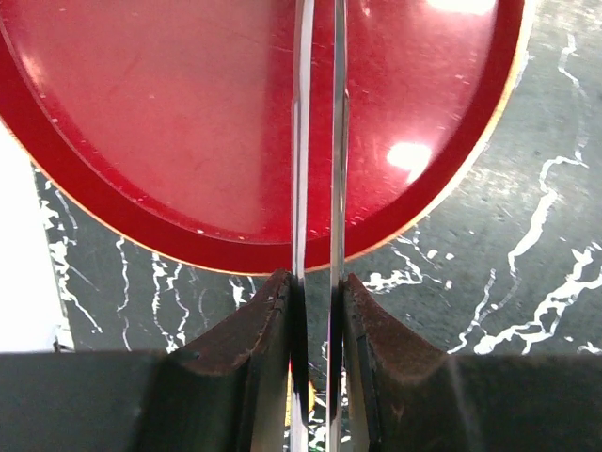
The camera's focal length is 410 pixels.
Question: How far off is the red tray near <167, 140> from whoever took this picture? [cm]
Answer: About 26.7 cm.

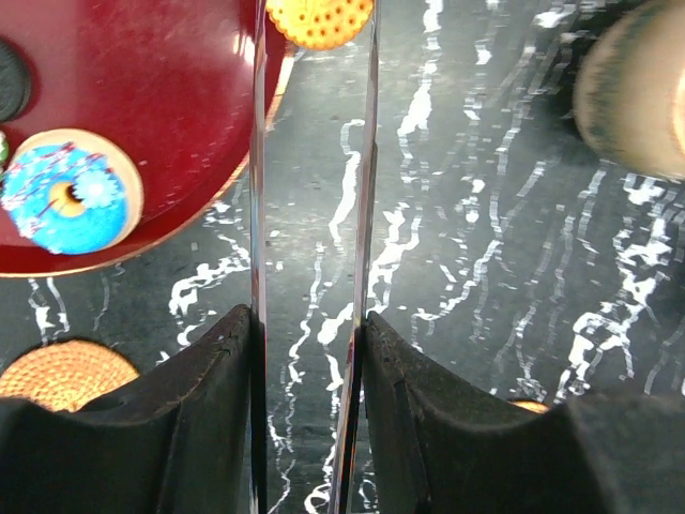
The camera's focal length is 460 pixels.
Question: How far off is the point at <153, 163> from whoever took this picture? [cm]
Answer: About 26.7 cm.

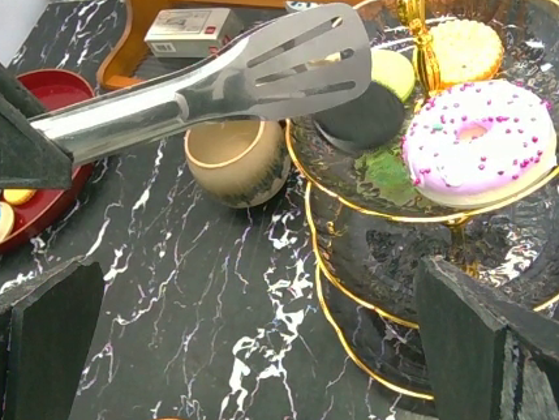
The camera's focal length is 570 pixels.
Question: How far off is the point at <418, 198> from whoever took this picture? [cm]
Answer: About 27.5 cm.

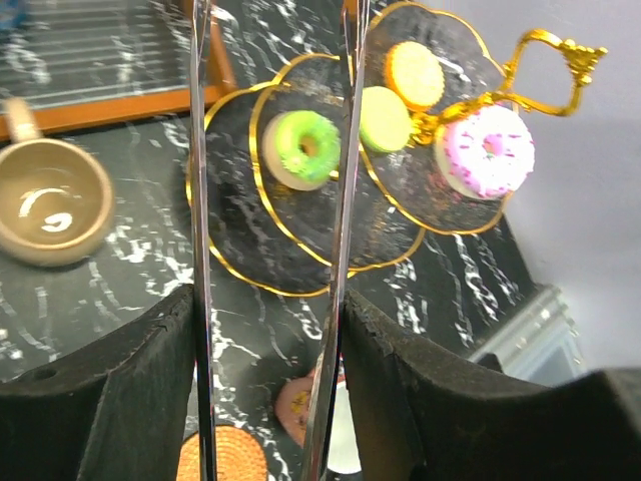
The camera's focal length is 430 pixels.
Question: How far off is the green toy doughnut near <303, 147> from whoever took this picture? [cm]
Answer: About 35.8 cm.

